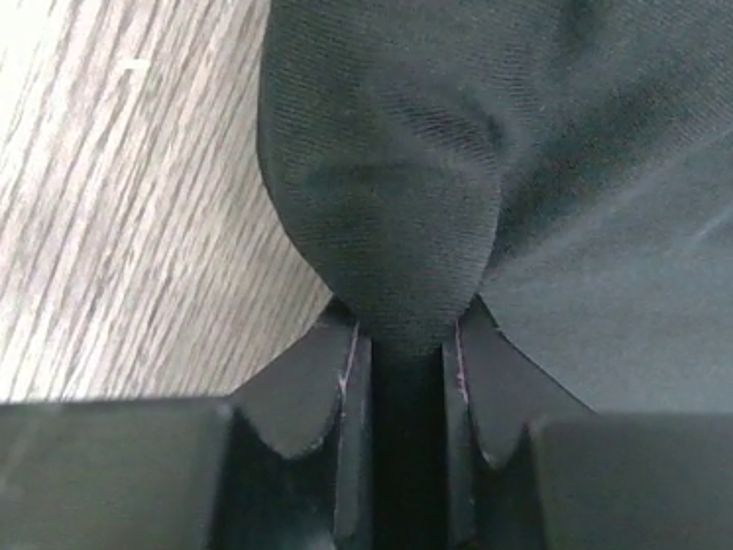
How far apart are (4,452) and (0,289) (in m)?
0.095

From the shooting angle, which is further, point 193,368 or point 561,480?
point 193,368

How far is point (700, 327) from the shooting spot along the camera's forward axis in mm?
199

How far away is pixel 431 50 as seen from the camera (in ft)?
0.397

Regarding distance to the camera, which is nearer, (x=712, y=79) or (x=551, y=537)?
(x=551, y=537)

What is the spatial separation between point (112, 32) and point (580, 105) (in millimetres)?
82

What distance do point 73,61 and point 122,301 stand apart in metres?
0.041

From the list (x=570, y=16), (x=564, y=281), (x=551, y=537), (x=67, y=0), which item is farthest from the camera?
(x=564, y=281)

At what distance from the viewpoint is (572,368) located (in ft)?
0.604

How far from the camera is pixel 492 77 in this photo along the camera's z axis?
0.128m

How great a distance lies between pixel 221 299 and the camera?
0.143 meters

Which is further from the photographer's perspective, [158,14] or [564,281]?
[564,281]

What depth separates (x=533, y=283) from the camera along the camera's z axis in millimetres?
159

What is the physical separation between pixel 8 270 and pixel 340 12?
64 mm

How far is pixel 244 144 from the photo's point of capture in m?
0.131

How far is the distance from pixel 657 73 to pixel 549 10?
26mm

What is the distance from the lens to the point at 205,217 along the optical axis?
5.26 inches

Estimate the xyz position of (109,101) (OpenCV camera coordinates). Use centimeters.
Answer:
(-3.9, -2.6, 11.7)

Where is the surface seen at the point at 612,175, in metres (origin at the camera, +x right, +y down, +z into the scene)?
(0.048, -0.019, 0.146)

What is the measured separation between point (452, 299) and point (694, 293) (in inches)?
3.80

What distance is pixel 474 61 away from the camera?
4.93 inches

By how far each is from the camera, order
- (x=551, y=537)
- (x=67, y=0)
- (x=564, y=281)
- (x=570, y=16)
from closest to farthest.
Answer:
1. (x=551, y=537)
2. (x=67, y=0)
3. (x=570, y=16)
4. (x=564, y=281)

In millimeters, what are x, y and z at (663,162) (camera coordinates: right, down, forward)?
(60, -23, 149)
